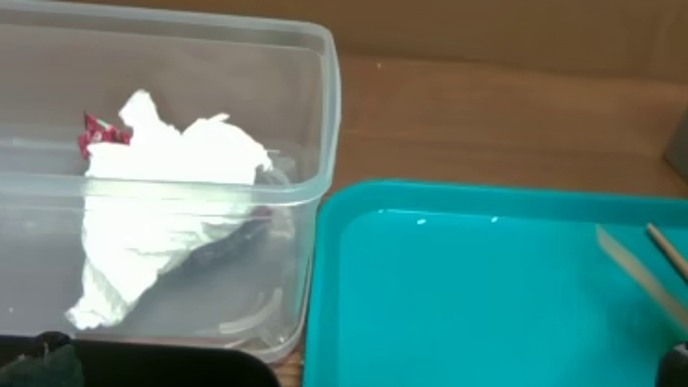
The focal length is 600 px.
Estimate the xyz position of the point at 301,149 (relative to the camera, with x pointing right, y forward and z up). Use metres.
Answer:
(-0.028, 0.403, 0.030)

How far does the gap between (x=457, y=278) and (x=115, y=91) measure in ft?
0.808

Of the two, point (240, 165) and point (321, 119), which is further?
point (240, 165)

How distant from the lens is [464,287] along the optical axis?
0.344 metres

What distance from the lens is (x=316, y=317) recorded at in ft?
0.998

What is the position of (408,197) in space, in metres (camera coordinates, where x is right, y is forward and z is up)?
(0.043, 0.395, -0.002)

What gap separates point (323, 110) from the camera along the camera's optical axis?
28.6 cm

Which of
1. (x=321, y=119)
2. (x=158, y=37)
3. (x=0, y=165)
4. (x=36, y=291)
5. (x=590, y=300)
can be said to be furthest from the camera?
(x=0, y=165)

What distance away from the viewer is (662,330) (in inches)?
12.93

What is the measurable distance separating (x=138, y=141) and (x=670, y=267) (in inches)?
12.98

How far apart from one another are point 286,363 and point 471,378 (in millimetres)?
90

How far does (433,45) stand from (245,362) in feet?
1.447

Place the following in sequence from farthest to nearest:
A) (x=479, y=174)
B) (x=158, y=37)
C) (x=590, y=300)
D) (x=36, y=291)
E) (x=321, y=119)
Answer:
1. (x=479, y=174)
2. (x=158, y=37)
3. (x=590, y=300)
4. (x=36, y=291)
5. (x=321, y=119)

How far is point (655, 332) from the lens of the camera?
327 mm

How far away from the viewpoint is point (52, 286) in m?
0.321

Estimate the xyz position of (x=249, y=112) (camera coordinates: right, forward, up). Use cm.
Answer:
(-6.2, 40.0, 5.5)

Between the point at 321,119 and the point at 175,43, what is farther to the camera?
the point at 175,43

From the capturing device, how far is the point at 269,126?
16.01 inches

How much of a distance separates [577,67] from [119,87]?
452 millimetres

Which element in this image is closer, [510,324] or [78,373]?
[78,373]

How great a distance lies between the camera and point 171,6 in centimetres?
59.2

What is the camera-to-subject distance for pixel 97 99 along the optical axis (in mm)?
398

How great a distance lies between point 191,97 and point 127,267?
14.2 cm
